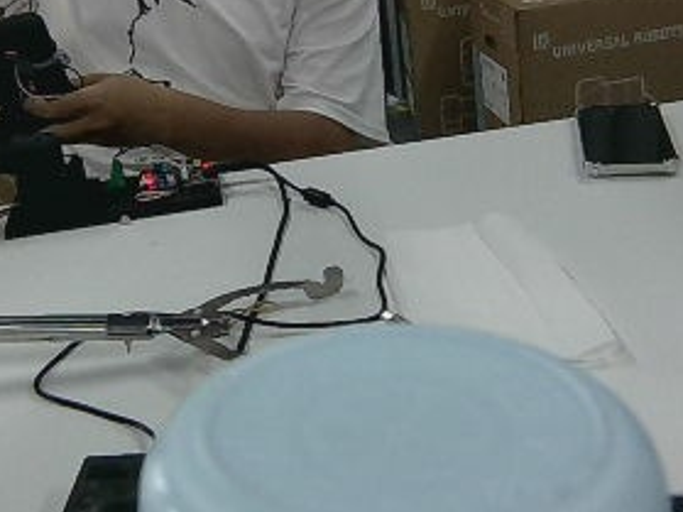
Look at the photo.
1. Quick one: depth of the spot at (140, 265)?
In camera coordinates, the spot at (140, 265) has a depth of 935 millimeters.
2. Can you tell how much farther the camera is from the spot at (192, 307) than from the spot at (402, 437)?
The camera's distance to the spot at (192, 307) is greater than its distance to the spot at (402, 437) by 733 millimeters.
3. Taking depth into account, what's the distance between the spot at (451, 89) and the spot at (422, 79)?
Taking depth into account, the spot at (451, 89) and the spot at (422, 79) are 85 millimeters apart.
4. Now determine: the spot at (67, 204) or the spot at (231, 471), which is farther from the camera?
Between the spot at (67, 204) and the spot at (231, 471), the one lying at greater depth is the spot at (67, 204).
